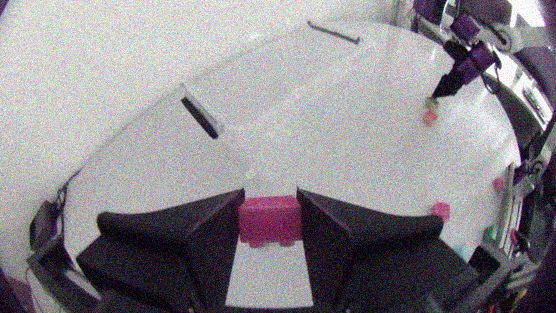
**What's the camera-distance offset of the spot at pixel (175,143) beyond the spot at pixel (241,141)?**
~23.4 centimetres

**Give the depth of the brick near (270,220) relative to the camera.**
~9.0 centimetres

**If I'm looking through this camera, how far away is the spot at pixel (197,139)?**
~41.3 centimetres

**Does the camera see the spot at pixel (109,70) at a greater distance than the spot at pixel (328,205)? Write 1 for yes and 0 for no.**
1

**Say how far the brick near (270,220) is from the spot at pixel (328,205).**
~3.4 centimetres

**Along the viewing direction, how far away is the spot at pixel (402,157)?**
~32.2 centimetres

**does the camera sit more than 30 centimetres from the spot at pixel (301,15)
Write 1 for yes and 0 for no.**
1

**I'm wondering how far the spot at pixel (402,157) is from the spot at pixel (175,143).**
~48.4 centimetres

